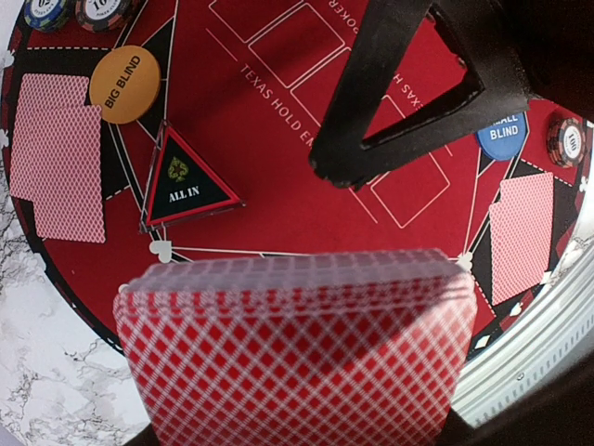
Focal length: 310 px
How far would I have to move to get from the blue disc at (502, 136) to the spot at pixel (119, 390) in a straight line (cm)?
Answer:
approx. 36.3 centimeters
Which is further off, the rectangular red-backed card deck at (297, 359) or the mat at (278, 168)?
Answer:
the mat
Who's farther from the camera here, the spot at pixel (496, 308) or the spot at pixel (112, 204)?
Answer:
the spot at pixel (496, 308)
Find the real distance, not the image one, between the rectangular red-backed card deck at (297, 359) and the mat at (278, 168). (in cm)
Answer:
approx. 14.4 centimeters
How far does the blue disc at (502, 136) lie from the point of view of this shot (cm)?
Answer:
approx. 18.3 centimeters
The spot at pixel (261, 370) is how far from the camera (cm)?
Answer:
approx. 4.7 centimeters
